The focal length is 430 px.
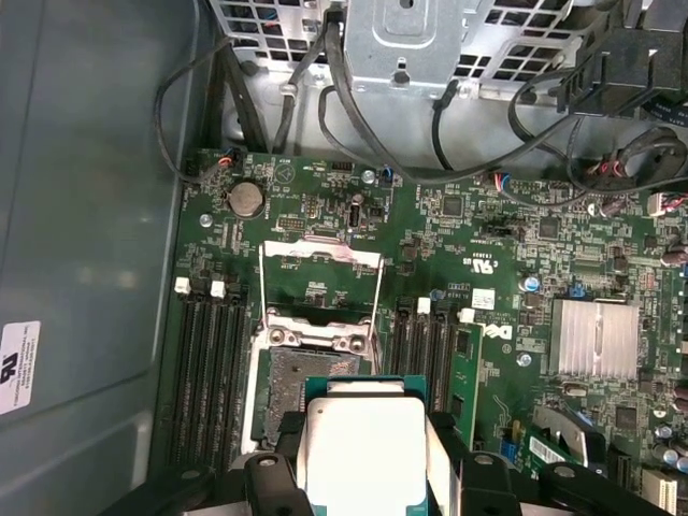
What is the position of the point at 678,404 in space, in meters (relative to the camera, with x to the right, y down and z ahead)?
(0.193, 0.081, 0.241)

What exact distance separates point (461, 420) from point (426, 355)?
39 mm

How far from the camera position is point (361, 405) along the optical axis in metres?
0.15

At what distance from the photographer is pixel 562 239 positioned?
25.2cm

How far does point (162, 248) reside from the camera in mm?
245

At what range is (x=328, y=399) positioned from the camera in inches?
6.10

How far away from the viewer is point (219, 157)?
259mm

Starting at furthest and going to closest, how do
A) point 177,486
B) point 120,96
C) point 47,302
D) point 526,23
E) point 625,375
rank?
point 625,375, point 526,23, point 120,96, point 47,302, point 177,486

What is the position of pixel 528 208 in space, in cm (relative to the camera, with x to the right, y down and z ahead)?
(11.1, -3.3, 25.3)

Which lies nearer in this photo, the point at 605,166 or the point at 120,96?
the point at 120,96

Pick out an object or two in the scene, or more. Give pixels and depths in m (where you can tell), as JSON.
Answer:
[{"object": "case wall", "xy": [87, 161], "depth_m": 0.169}, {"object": "chip", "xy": [360, 445], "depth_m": 0.151}, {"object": "socket", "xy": [306, 376]}, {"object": "mobo", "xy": [324, 205], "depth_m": 0.256}]

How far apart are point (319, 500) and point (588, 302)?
0.18 metres

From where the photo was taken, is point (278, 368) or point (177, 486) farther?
point (278, 368)

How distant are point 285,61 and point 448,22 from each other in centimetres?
12.4

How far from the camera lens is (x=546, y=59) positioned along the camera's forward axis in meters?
0.24

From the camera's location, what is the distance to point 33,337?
0.15 metres

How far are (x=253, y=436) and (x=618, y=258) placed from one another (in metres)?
0.24

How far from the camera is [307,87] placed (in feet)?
0.91
